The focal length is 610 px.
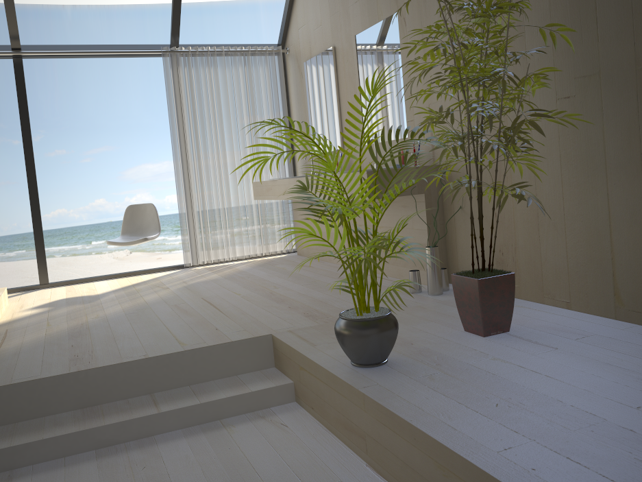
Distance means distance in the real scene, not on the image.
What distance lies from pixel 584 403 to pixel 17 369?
7.95 ft

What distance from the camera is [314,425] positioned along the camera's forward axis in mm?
2580

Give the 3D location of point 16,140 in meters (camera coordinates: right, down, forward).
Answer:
(-7.29, -2.41, 14.28)

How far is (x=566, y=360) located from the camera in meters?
2.31

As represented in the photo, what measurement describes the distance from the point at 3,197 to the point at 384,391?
1443 cm

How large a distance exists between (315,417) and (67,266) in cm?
1384

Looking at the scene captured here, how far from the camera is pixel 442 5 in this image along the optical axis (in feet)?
11.9

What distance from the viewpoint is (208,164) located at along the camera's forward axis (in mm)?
5772

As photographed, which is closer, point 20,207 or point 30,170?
point 30,170

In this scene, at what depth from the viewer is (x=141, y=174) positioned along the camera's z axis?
15.4 metres

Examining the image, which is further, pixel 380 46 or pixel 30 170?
pixel 30 170

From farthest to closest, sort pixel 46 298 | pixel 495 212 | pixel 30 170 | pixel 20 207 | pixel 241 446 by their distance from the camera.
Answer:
1. pixel 20 207
2. pixel 30 170
3. pixel 46 298
4. pixel 495 212
5. pixel 241 446

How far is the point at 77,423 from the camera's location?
2.58 meters

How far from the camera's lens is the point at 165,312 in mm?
3873

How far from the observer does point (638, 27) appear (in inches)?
97.5

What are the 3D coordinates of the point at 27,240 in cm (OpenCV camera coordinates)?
(-710, -2, 1453)

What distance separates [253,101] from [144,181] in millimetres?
10289

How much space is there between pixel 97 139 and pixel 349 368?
14166 mm

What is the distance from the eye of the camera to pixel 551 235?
3089 millimetres

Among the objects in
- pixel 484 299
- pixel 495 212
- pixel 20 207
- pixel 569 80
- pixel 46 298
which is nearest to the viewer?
pixel 484 299

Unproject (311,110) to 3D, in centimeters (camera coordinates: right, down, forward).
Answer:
(-9, -122, 562)

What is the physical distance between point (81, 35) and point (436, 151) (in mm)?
13489

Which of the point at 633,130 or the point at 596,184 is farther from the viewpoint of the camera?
the point at 596,184
